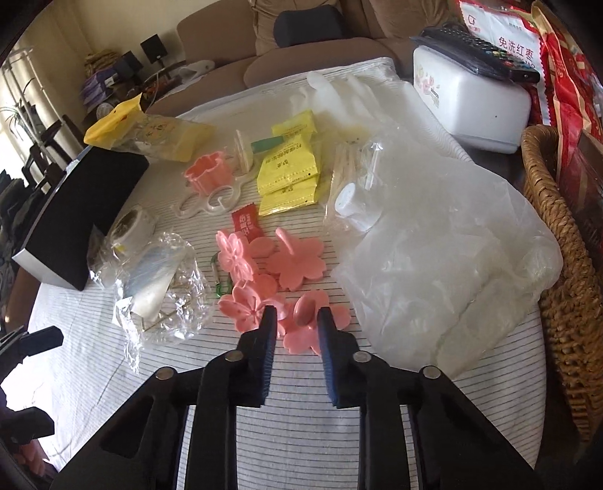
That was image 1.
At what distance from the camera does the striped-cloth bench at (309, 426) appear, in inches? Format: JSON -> {"result_in": 4.1}
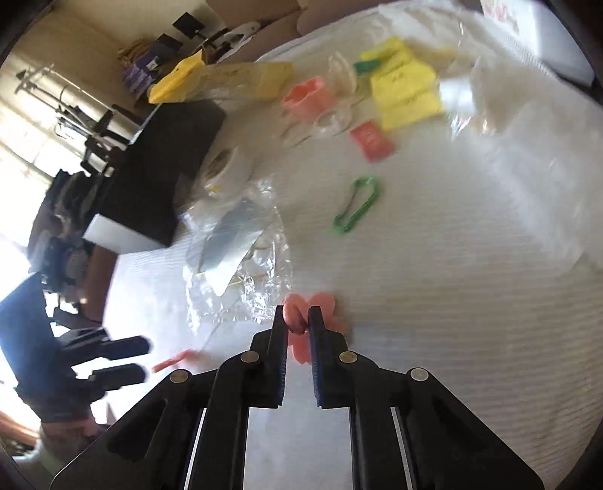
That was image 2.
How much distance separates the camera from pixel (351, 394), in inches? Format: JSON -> {"result_in": 2.4}
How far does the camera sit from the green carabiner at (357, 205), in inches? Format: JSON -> {"result_in": 6.0}
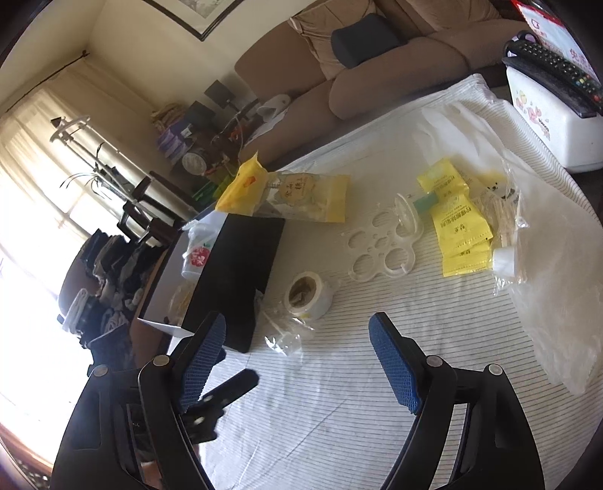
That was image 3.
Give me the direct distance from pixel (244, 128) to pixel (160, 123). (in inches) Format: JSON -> {"result_in": 38.4}
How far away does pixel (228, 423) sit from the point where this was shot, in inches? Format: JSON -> {"result_in": 10.4}
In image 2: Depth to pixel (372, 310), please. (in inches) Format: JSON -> {"result_in": 4.8}
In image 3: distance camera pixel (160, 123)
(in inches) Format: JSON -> {"result_in": 61.1}
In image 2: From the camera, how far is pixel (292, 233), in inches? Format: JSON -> {"result_in": 6.9}
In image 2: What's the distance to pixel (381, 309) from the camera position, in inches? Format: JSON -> {"result_in": 4.7}
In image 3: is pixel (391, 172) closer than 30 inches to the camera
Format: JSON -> {"result": true}
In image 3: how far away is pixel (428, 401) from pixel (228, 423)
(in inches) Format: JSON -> {"result_in": 13.2}
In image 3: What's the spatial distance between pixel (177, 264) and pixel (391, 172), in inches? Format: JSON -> {"result_in": 22.2}
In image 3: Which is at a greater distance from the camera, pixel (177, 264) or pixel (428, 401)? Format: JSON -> {"result": "pixel (177, 264)"}
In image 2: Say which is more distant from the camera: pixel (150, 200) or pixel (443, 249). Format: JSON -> {"result": "pixel (150, 200)"}
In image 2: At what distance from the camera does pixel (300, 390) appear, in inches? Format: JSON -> {"result_in": 4.9}
